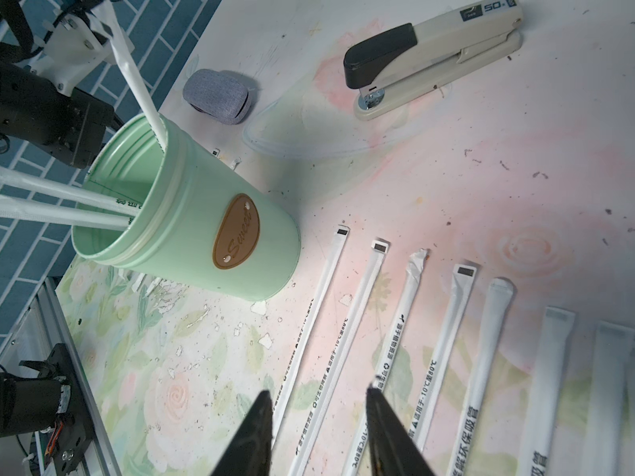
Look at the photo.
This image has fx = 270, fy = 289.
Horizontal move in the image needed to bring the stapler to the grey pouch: left.
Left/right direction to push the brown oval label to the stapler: right.
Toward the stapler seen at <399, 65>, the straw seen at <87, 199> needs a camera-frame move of 0.242 metres right, 0.125 metres up and 0.057 metres forward.
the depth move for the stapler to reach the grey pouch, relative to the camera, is farther
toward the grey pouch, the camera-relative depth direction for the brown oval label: farther
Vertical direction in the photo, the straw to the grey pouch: up.
